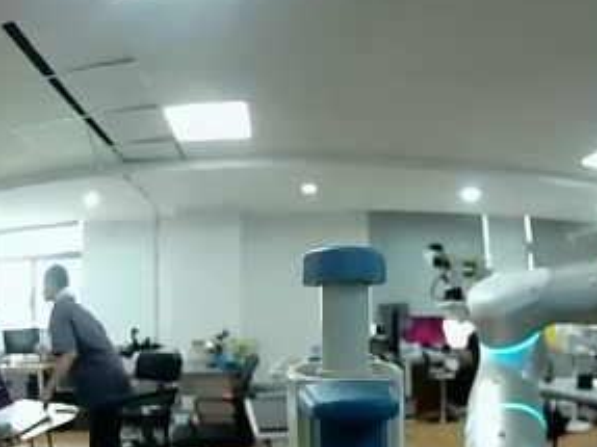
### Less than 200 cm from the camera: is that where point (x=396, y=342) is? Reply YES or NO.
NO

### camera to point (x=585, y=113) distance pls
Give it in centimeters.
279.5 cm

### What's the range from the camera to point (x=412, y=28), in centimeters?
213.9 cm

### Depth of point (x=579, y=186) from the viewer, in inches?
167.1 in

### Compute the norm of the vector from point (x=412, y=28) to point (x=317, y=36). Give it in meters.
0.505 m

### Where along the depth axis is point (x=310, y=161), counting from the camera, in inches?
155.9 in

